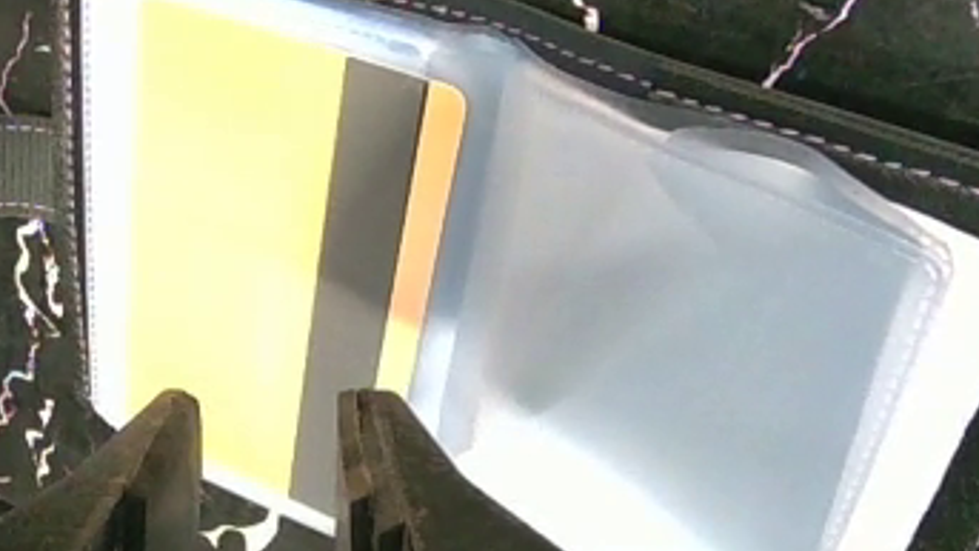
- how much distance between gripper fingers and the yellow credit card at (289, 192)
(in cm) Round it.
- About 4 cm
